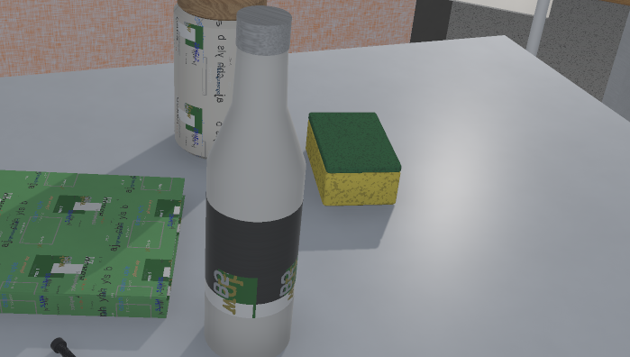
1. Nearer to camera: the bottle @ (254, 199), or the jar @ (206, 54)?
bottle
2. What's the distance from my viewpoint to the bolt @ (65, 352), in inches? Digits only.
20.5
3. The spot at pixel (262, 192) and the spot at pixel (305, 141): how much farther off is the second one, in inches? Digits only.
13.0
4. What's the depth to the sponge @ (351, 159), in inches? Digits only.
27.4
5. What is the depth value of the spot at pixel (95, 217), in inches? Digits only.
24.7
